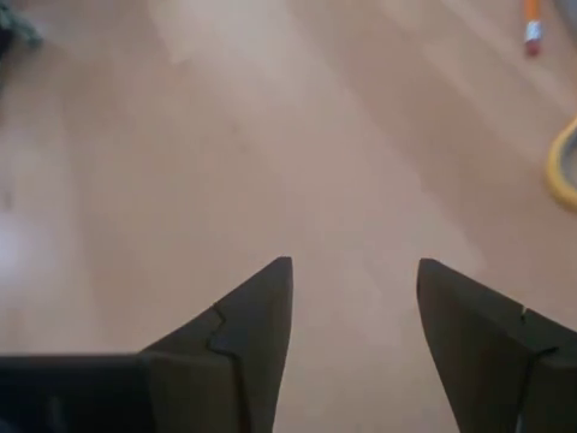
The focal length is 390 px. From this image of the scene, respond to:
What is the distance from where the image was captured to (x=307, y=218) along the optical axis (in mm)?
207

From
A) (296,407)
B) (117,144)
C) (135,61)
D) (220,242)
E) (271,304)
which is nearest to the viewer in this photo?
(271,304)

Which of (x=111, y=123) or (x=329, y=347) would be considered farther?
(x=111, y=123)

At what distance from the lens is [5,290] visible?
0.829ft

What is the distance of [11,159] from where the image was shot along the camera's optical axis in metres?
0.31

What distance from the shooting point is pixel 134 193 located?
0.833 feet

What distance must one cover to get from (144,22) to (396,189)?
10.45 inches

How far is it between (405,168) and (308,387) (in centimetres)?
11.7

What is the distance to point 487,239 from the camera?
0.17 m

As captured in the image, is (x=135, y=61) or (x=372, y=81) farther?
(x=135, y=61)

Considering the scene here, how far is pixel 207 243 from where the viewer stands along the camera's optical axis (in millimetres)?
220

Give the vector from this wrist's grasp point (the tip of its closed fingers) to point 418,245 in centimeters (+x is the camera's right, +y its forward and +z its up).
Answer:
(4.1, 7.4, 0.4)

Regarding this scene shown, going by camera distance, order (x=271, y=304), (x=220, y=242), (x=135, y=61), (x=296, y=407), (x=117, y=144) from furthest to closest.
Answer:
(x=135, y=61) > (x=117, y=144) > (x=220, y=242) > (x=296, y=407) > (x=271, y=304)

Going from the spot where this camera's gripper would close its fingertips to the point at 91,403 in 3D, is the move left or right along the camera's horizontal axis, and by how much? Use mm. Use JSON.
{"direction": "left", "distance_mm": 38}

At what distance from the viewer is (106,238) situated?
245 mm

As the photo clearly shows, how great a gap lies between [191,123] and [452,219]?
177mm

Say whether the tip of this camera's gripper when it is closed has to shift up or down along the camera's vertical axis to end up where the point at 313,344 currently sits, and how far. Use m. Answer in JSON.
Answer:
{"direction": "down", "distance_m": 0.040}

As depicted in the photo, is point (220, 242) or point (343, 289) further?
point (220, 242)

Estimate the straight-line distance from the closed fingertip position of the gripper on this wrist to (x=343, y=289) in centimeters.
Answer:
7.9

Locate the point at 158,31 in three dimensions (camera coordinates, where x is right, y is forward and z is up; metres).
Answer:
(-0.104, 0.322, 0.148)

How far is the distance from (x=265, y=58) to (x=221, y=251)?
14.0 cm

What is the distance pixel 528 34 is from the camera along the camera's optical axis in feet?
0.68

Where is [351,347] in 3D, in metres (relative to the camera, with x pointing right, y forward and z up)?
(0.028, 0.172, -0.058)

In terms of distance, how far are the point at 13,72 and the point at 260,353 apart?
1.318 ft

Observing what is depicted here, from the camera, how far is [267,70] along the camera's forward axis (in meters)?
0.27

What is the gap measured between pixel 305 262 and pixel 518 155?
11.9cm

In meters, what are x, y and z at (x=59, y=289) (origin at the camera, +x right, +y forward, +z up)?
(-0.133, 0.240, -0.042)
